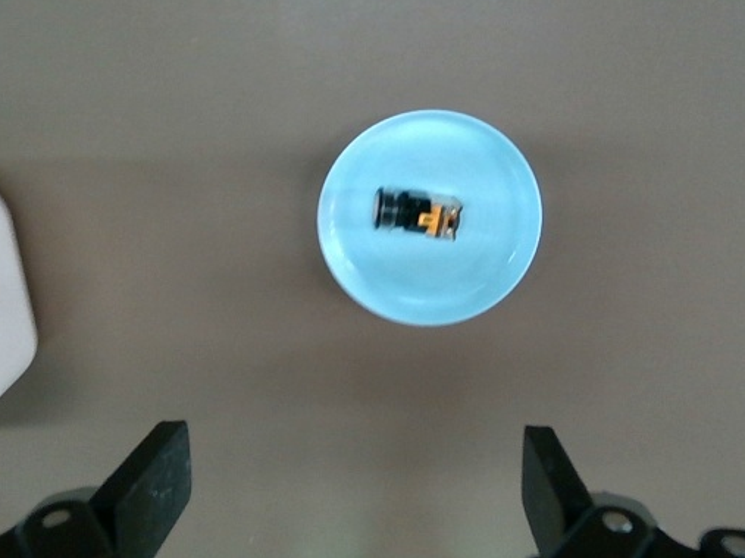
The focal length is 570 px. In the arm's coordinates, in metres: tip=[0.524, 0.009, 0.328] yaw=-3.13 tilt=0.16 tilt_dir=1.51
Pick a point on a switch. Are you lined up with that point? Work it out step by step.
Switch: pixel (418, 216)
Spot straight below the gripper: (385, 206)
Gap right in the image ~ 0.026 m
Gap up in the image ~ -0.009 m
Image right, in the arm's axes = (cos(yaw), sin(yaw)) = (cos(-3.13), sin(-3.13)) = (-1.000, -0.012)
Image up, in the arm's axes = (-sin(yaw), cos(yaw)) = (0.012, -1.000)
Move = gap right * image right + gap up * image up = 0.026 * (-1.000, -0.012) + (-0.009) * (0.012, -1.000) = (-0.026, 0.009) m
New position = tip + move = (0.524, 0.009) + (-0.026, 0.009) = (0.498, 0.018) m
Length of the move = sqrt((-0.026)**2 + 0.009**2) = 0.028 m
Lined up (within 0.02 m)? 0.028 >= 0.02, so no
